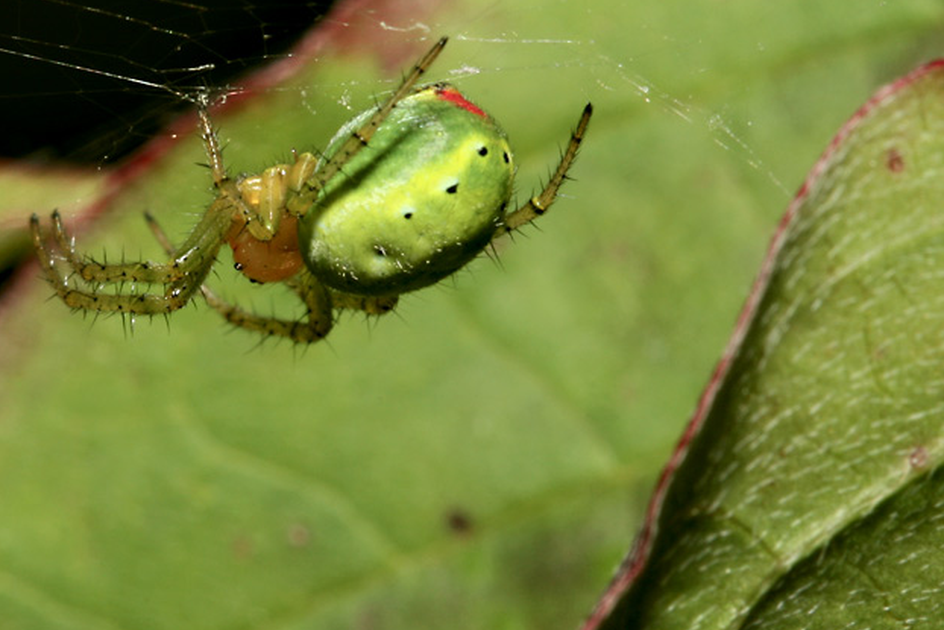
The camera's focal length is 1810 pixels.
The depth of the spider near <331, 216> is 3.8 cm.
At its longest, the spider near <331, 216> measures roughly 1.2 cm.
